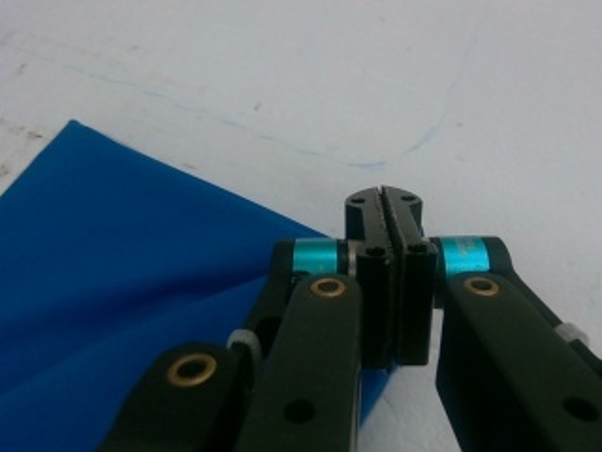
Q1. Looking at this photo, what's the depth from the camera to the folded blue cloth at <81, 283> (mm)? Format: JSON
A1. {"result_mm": 155}

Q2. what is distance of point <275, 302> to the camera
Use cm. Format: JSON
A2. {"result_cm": 8.1}

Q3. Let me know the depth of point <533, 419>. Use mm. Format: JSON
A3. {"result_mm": 45}

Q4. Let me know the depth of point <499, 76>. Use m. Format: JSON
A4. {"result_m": 0.170}

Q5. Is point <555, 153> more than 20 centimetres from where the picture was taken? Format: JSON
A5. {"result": false}

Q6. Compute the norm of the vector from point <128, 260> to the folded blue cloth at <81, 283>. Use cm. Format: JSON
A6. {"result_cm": 1.9}

